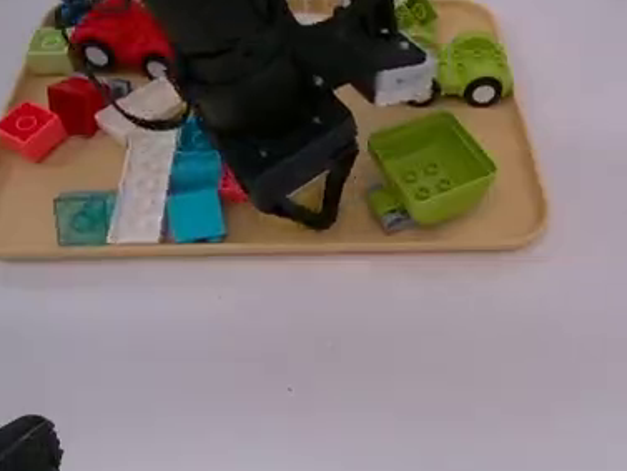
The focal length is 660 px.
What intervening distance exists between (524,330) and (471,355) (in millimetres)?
38

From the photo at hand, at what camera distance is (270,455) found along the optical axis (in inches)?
13.70

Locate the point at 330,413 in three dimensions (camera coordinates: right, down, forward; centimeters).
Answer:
(1.0, 9.7, 35.9)

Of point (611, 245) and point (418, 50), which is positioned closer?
point (418, 50)

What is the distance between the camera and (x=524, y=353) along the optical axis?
37.6 cm

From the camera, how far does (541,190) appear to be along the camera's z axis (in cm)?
43.5

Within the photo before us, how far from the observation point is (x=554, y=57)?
0.537m

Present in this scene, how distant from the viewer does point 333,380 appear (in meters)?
0.371

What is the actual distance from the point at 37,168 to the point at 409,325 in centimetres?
27.9

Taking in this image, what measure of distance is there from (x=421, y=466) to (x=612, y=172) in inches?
10.30

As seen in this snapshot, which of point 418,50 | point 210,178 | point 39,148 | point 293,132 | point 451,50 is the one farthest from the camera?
point 451,50

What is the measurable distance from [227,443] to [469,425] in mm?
130

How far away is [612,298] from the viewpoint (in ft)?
1.302

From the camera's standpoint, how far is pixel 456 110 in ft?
1.626

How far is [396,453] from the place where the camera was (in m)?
0.345

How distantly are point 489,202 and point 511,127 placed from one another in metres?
0.079

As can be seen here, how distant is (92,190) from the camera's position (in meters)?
0.444

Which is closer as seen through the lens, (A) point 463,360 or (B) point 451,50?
(A) point 463,360

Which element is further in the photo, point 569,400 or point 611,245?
point 611,245

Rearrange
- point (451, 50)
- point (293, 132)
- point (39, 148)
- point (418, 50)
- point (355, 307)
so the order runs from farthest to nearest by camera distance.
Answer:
point (451, 50), point (39, 148), point (355, 307), point (418, 50), point (293, 132)

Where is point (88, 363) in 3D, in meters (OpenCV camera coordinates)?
(-0.126, 0.072, 0.382)

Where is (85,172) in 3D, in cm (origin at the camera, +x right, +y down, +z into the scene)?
(-15.7, -4.4, 46.4)

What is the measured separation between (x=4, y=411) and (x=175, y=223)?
138 mm
